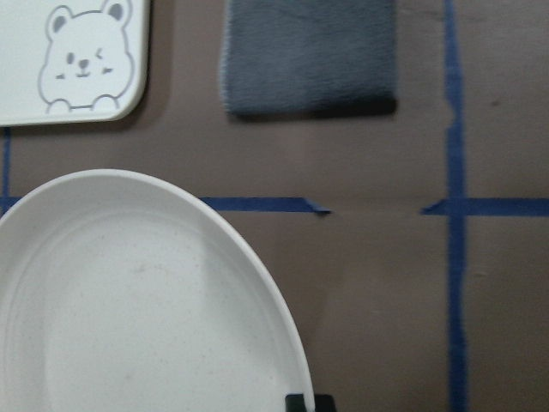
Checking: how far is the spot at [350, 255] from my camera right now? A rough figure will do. 10 in
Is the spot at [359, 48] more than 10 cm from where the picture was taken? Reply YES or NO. YES
